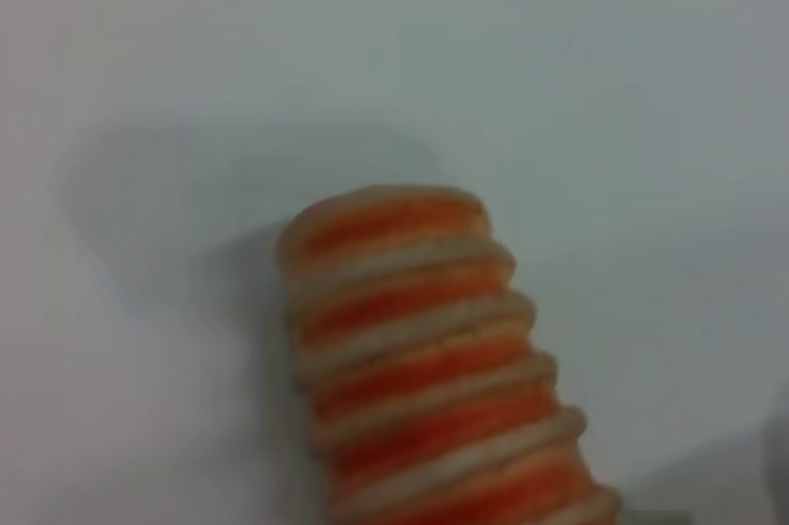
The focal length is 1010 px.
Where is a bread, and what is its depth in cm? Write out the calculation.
Location: (446, 409)
Endpoints: (314, 449), (555, 370)
Size in pixels = √((555 - 314)² + (449 - 370)²) = 254 px
Physical size ≈ 5.9 cm
Depth = focal length × physical size / size in pixels = 1010 × 5.9 / 254 = 23.5 cm
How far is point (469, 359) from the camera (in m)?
0.234
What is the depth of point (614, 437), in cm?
26.3
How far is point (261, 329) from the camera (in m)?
0.268
